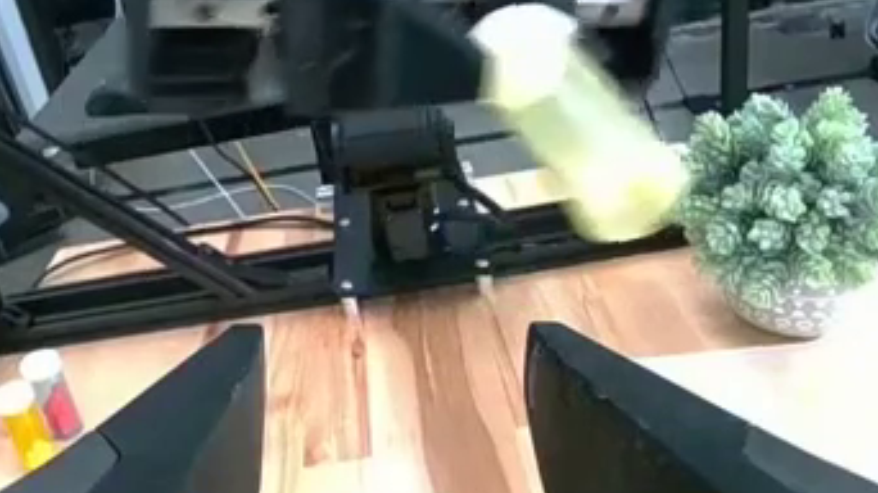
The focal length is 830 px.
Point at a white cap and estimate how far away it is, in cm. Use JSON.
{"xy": [39, 365], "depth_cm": 56.3}
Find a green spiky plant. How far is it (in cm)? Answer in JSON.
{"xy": [809, 214], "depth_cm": 46.7}
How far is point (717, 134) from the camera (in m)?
0.517
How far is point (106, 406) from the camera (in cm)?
59.9
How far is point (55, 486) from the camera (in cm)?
6.4
